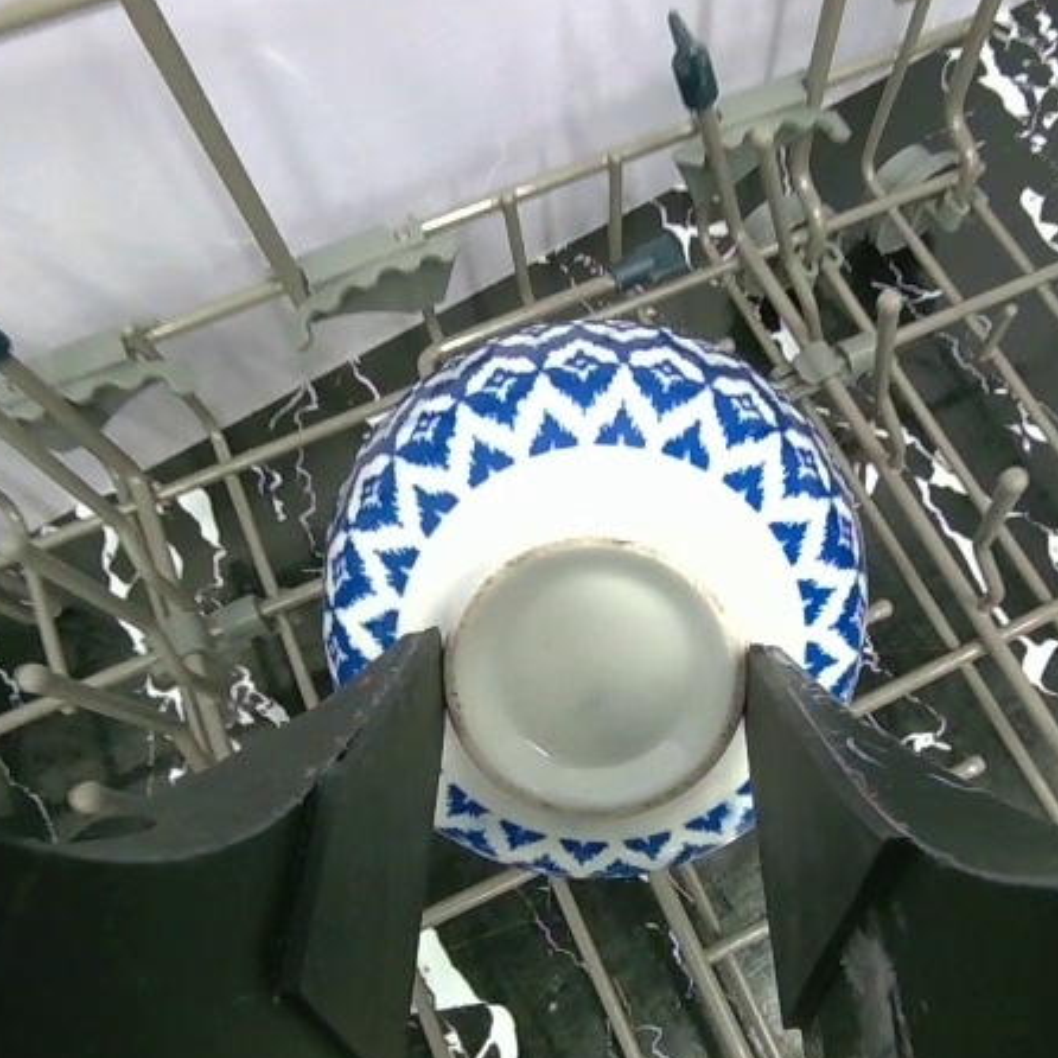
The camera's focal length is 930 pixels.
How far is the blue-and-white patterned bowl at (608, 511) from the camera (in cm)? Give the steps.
Physical size ≈ 7.7 cm
Edges: (448, 700), (818, 444)
Apparent size = √((818 − 448)² + (700 − 444)²) = 450 px
Depth = focal length × physical size ÷ apparent size = 930 × 7.7 ÷ 450 = 15.9 cm
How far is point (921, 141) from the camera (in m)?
0.337
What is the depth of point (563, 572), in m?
0.142
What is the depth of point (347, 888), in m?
0.095
